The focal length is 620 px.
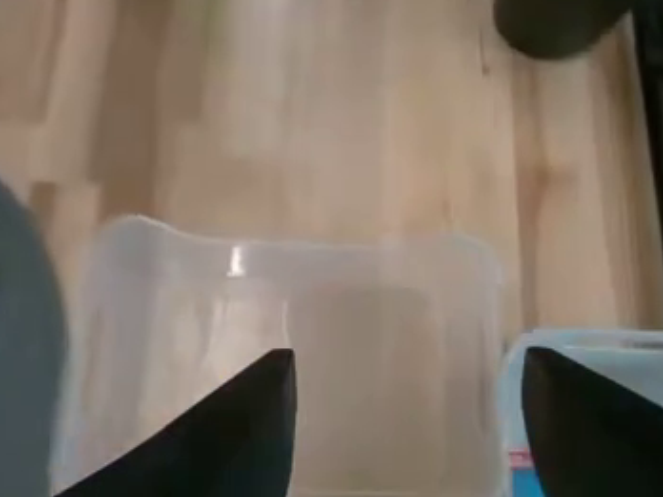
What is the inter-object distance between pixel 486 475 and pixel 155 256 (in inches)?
9.23

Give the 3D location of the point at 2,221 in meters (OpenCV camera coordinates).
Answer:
(-0.202, -0.016, 0.385)

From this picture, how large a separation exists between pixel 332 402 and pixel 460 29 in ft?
0.90

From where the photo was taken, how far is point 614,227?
1.288 feet

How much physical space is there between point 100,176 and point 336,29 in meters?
0.19

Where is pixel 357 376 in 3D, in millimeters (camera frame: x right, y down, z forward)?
(15, 75, 360)

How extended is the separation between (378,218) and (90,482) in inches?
13.28

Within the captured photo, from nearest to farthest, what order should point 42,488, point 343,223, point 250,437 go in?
1. point 250,437
2. point 42,488
3. point 343,223

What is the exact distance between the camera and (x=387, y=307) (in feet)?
1.23

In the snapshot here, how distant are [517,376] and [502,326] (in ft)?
0.30

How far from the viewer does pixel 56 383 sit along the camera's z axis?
1.156ft

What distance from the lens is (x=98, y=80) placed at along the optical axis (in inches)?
16.80

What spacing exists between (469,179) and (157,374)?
0.749 ft

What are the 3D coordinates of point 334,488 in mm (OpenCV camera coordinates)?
(2, 133, 338)

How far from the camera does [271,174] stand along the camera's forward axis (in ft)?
1.31

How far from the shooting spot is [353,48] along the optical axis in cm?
43.2

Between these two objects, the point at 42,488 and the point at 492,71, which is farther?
the point at 492,71

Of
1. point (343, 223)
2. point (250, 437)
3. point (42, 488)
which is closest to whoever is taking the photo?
point (250, 437)

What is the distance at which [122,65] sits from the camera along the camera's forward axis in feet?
1.41

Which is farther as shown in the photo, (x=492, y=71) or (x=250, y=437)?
(x=492, y=71)

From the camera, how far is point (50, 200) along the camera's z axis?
395 millimetres

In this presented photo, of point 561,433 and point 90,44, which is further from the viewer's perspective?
point 90,44

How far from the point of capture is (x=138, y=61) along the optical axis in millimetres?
432
